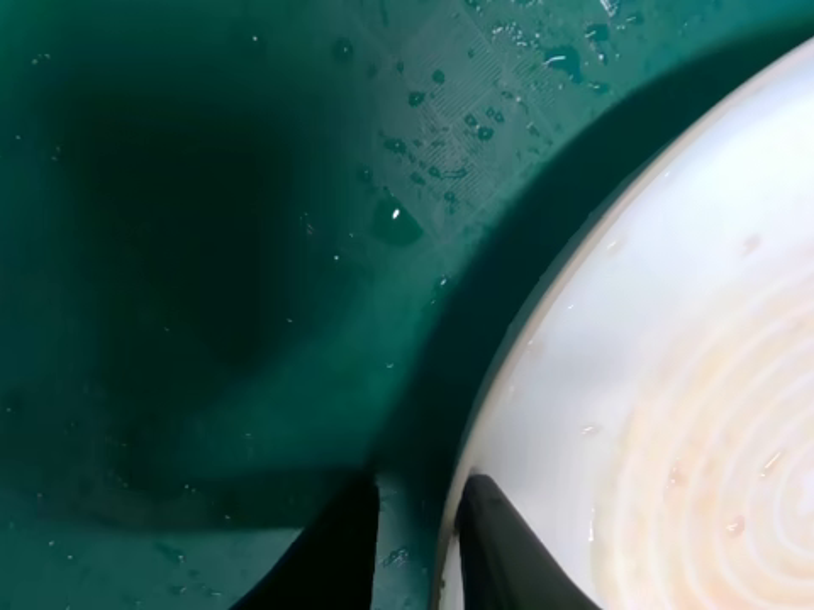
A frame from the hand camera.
Prompt: In this picture, the white plate at (x=713, y=443) is left of the gripper or right?
Response: Right

Prompt: Where along the depth axis is the white plate at (x=713, y=443), counting from the camera?
Response: Approx. 0.10 metres

